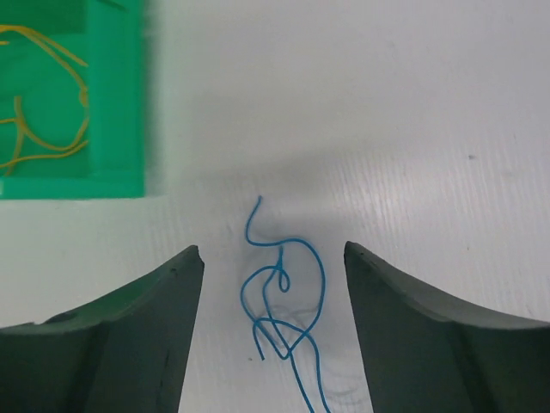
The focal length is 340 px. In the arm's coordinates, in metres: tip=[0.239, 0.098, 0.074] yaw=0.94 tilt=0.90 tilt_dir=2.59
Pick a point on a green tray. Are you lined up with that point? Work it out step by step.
Green tray: pixel (100, 30)
Going straight down, the gripper lands at: (283, 240)
Error right in the image ≈ -0.093 m
Error up in the image ≈ 0.114 m
Image right, in the arm's axes = (cos(yaw), sin(yaw)) = (cos(0.94), sin(0.94)) = (0.590, 0.808)
Image up, in the arm's axes = (-sin(yaw), cos(yaw)) = (-0.808, 0.590)
Move = error right × image right + error up × image up = -0.093 × (0.590, 0.808) + 0.114 × (-0.808, 0.590) = (-0.147, -0.008) m
Goal = tip + move = (0.239, 0.098) + (-0.147, -0.008) = (0.092, 0.090) m
Length of the move = √((-0.147)² + (-0.008)²) = 0.147 m
Lined up (within 0.02 m)? 0.147 ≥ 0.02, so no
